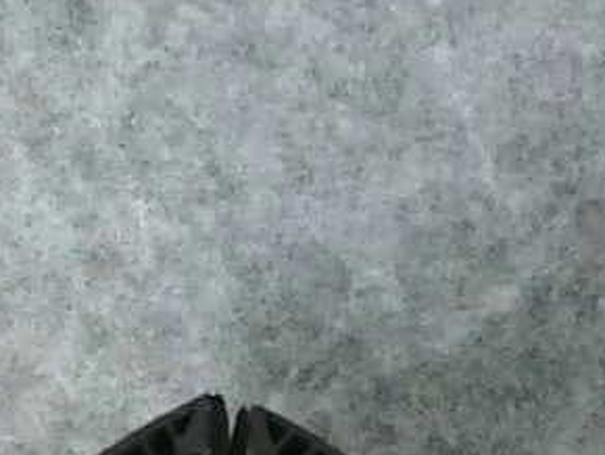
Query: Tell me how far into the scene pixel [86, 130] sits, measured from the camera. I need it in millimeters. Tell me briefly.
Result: 143 millimetres, roughly.
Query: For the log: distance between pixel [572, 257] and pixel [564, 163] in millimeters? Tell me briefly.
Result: roughly 14 millimetres
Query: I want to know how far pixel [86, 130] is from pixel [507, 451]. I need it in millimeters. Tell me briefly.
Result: Estimated: 78 millimetres.
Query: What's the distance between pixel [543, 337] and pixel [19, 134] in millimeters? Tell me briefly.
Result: The distance is about 84 millimetres.
